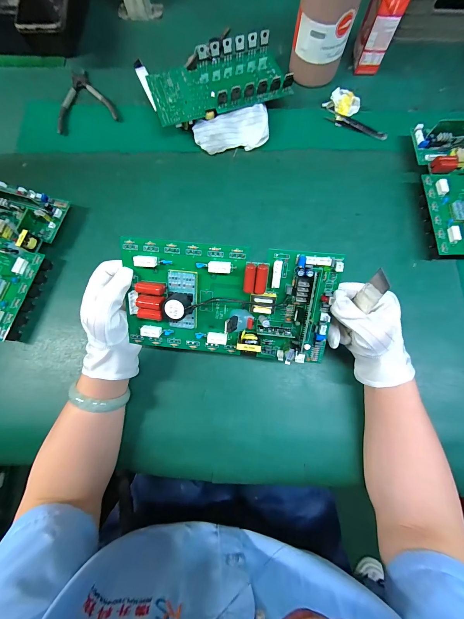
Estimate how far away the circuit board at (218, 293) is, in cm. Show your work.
Opposite edges: (121, 251), (344, 269)
Real size parallel to the image plane ≈ 23.6 cm
Size in pixels = √((344 − 121)² + (269 − 251)²) = 224 px
Focal length ≈ 260 px
Depth = focal length × real size ÷ size in pixels = 260 × 23.6 ÷ 224 = 27.4 cm
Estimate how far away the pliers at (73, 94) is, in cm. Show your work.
Opposite edges: (86, 71), (59, 134)
Real size parallel to the image plane ≈ 12.7 cm
Size in pixels = √((86 − 59)² + (134 − 71)²) = 69 px
Depth = focal length × real size ÷ size in pixels = 260 × 12.7 ÷ 69 = 47.9 cm
